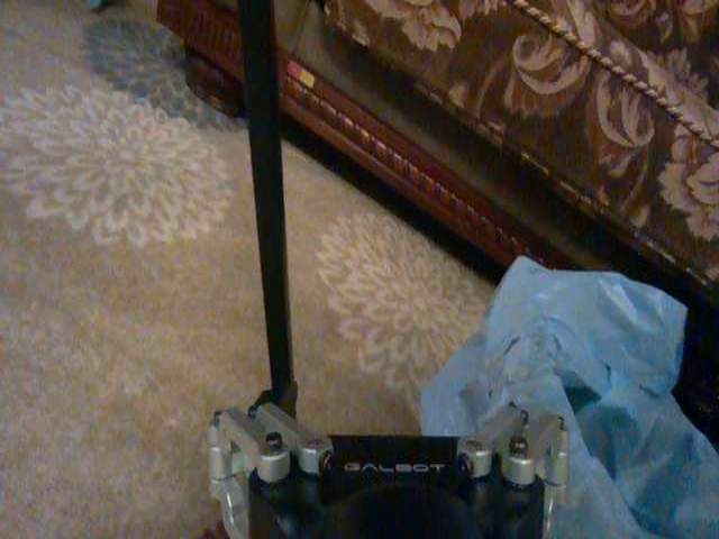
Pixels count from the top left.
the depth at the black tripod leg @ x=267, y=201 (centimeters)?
24.8 cm

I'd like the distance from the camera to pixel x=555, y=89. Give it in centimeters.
63.8 cm

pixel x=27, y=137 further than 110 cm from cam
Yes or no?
no

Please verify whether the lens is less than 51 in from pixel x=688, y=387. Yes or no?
yes

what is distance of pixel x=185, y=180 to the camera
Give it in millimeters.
628 mm

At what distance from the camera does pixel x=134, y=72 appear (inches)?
29.4 in

